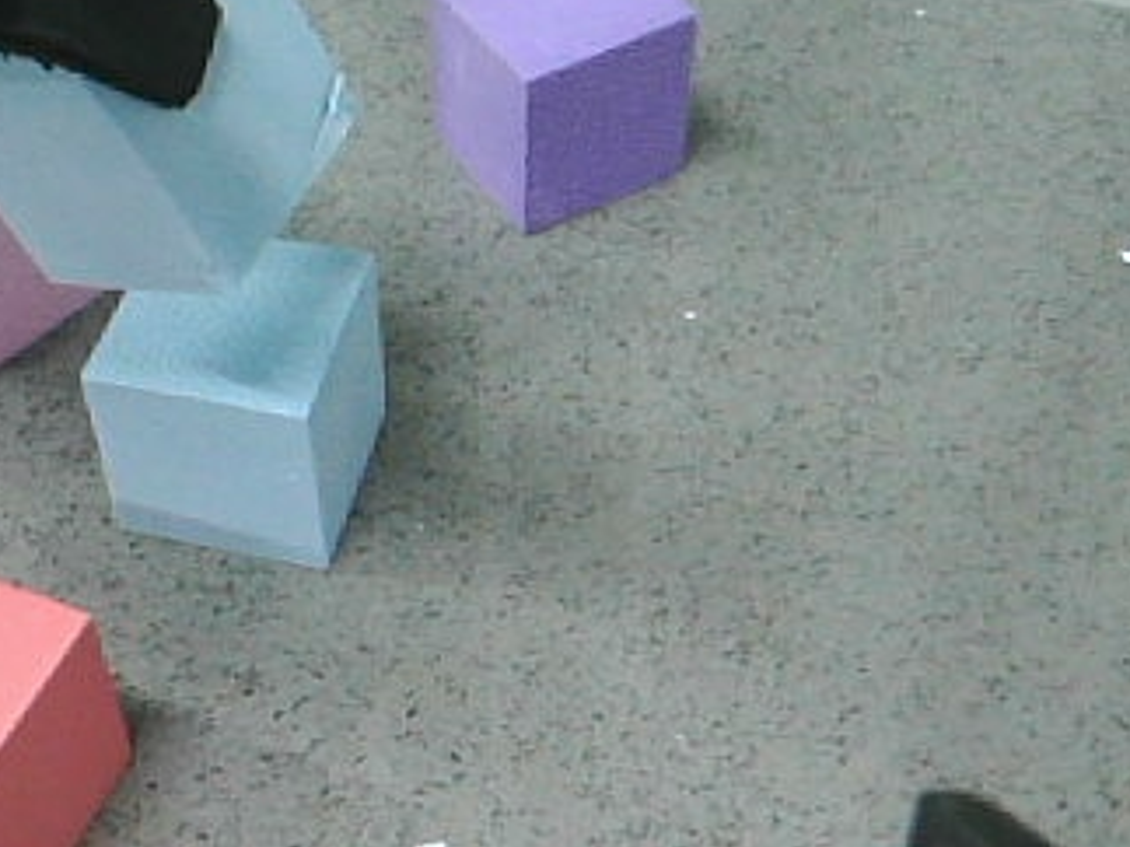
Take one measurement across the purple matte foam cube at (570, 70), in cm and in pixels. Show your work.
Real size: about 8.6 cm
Edge pixels: (442, 121), (696, 21)
Size in pixels = sqrt((696 - 442)^2 + (121 - 21)^2) = 273 px
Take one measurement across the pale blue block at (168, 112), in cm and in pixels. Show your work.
Real size: about 7.8 cm
Edge pixels: (6, 219), (308, 22)
Size in pixels = sqrt((308 - 6)^2 + (219 - 22)^2) = 361 px
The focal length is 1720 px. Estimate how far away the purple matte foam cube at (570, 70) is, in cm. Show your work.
Depth = focal length * real size / size in pixels = 1720 * 8.6 / 273 = 54.2 cm
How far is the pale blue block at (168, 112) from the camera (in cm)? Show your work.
Depth = focal length * real size / size in pixels = 1720 * 7.8 / 361 = 37.2 cm
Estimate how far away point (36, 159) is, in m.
0.352
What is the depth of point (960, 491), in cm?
46.2
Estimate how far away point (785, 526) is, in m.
0.457
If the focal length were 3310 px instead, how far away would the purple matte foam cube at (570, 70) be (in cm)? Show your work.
Depth = focal length * real size / size in pixels = 3310 * 8.6 / 273 = 104.3 cm
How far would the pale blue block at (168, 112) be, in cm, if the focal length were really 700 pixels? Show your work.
Depth = focal length * real size / size in pixels = 700 * 7.8 / 361 = 15.1 cm
